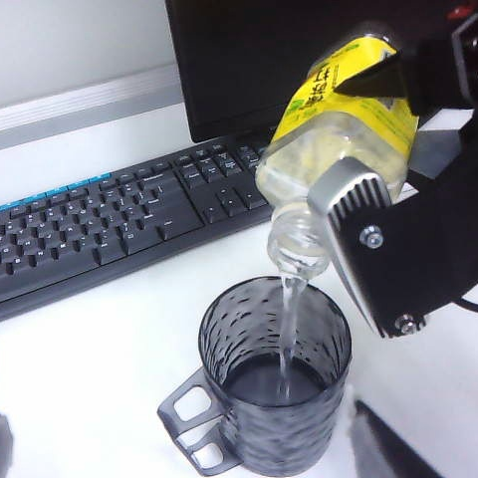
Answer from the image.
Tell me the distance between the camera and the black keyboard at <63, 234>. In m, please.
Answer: 0.417 metres.
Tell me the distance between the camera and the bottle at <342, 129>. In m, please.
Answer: 0.194 metres.
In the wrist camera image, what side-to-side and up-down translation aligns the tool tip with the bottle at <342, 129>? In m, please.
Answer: 0.060 metres right, then 0.026 metres up.
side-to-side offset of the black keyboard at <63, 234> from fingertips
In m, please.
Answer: 0.139 metres left.
